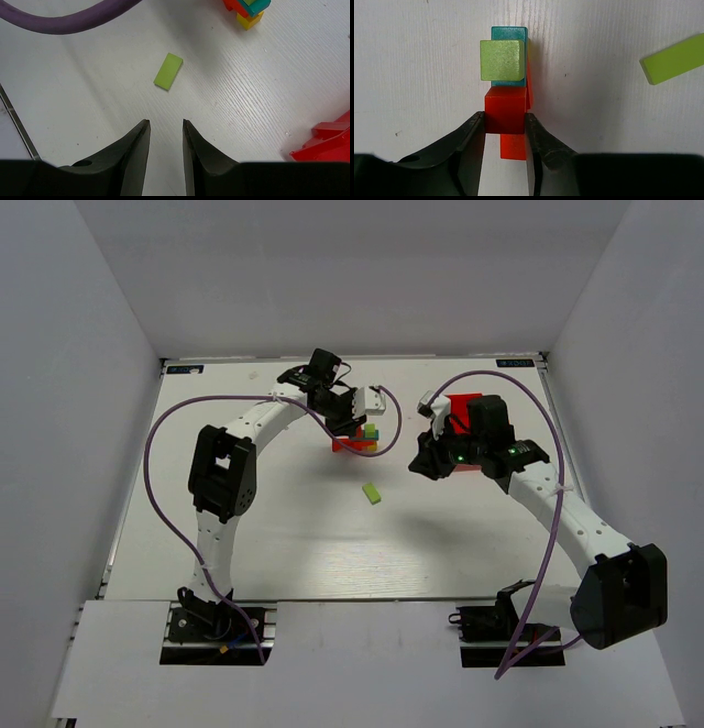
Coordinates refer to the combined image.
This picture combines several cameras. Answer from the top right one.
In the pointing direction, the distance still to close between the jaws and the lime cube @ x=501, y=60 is 1 inch.
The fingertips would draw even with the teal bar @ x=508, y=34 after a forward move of 2 inches.
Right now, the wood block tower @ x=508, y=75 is 1 inch from the gripper tips.
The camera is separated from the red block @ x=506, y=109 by 6 inches.
